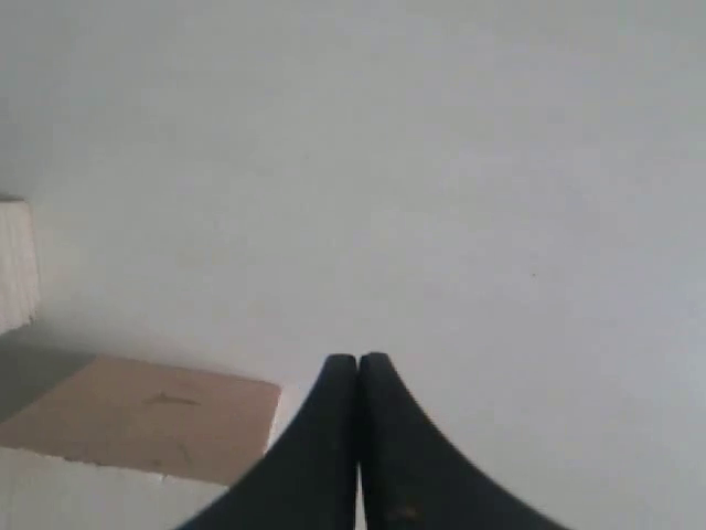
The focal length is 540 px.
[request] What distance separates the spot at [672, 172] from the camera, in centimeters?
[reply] Close to 23.3cm.
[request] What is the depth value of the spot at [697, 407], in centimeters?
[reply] Around 24.4cm.
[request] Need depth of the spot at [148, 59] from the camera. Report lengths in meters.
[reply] About 0.226m.
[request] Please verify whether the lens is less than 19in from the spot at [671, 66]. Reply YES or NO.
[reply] YES
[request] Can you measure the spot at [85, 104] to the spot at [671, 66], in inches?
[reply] About 9.6in apart.
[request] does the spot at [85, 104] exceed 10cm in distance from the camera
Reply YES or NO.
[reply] YES
